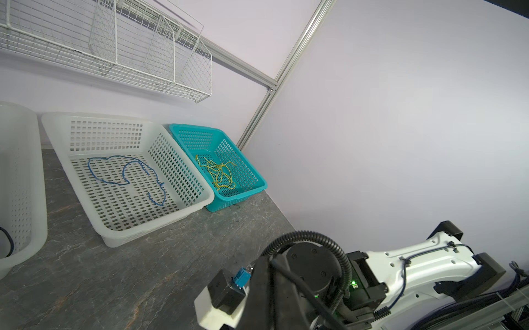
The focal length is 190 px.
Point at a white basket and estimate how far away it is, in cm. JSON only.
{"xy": [124, 214], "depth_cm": 44.7}
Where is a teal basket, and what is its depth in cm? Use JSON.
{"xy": [202, 141], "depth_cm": 80.4}
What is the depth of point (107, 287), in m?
0.348
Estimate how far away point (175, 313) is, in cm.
37.7
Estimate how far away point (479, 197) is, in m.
0.559
